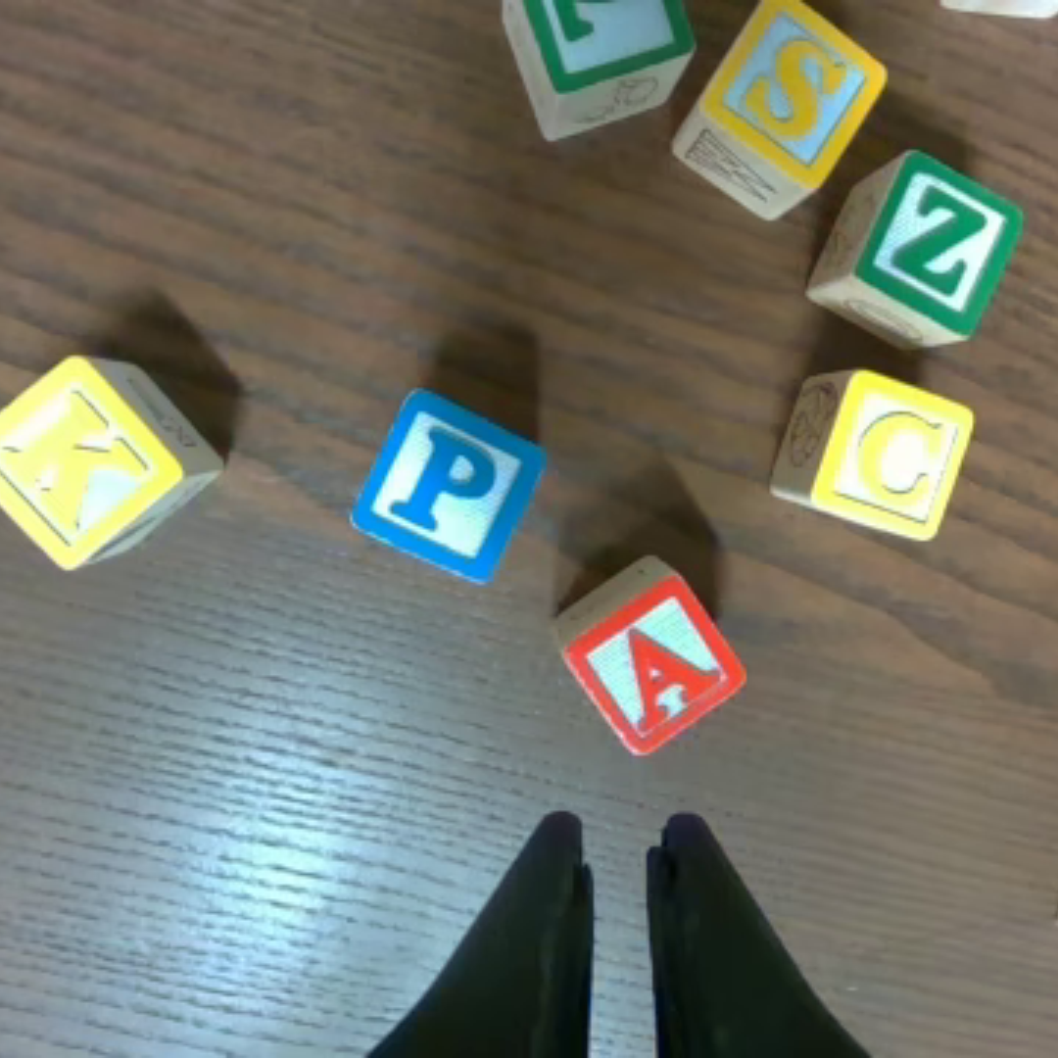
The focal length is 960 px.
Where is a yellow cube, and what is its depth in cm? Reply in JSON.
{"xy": [877, 442], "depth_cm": 20.1}
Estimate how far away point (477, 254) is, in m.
0.215
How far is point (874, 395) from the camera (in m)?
0.200
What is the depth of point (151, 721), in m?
0.215
